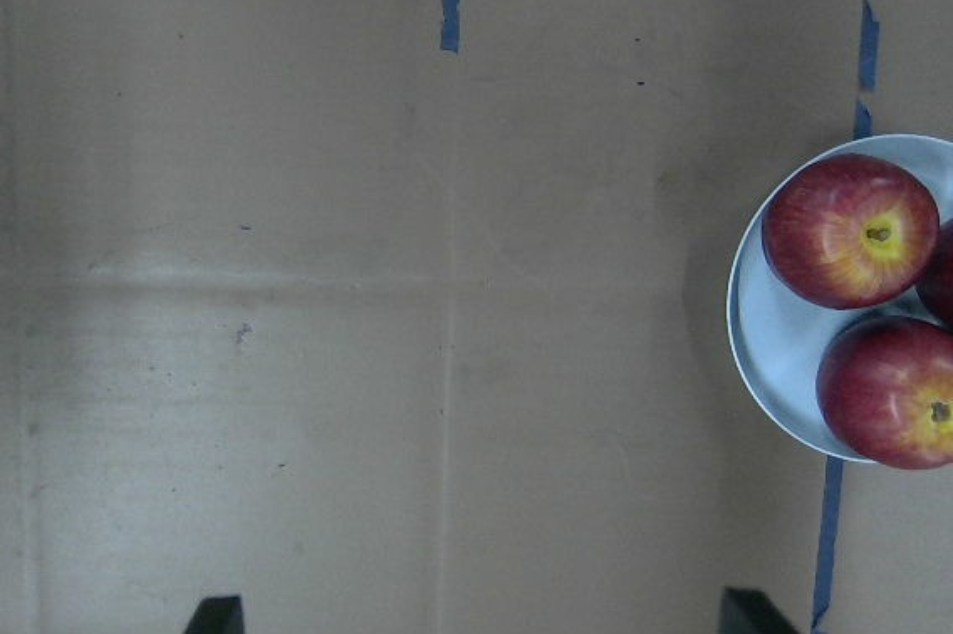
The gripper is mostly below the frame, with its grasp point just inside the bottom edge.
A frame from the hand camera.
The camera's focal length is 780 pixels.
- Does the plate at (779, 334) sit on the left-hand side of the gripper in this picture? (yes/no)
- no
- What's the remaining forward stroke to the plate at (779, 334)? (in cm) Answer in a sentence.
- The plate at (779, 334) lies ahead of the gripper tips, along the gripper axis, by 29 cm.
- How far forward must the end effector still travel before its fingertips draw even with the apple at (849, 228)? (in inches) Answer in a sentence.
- The approach-axis offset between the TCP and the apple at (849, 228) is 9 in.
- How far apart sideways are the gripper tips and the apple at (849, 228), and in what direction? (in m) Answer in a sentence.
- The lateral move that lines the hand up with the apple at (849, 228) is 0.20 m to the right.
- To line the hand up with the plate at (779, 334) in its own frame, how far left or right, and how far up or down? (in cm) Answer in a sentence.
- The in-plane displacement from the gripper axis to the plate at (779, 334) amounts to 19 cm to the right and 3 cm up.
